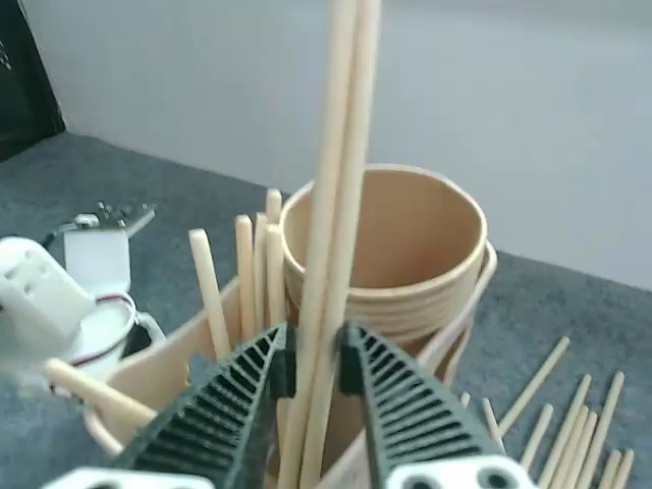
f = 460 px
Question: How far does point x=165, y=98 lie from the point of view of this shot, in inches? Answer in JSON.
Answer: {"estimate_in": 22.7}

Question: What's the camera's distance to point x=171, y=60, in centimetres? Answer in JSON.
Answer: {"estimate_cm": 53.8}

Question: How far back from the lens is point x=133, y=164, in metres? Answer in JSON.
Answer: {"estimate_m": 0.629}

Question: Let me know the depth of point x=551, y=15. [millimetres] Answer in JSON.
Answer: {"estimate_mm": 331}

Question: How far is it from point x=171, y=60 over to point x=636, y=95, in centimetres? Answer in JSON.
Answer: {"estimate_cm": 47.0}

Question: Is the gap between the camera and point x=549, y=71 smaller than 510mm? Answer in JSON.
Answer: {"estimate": true}

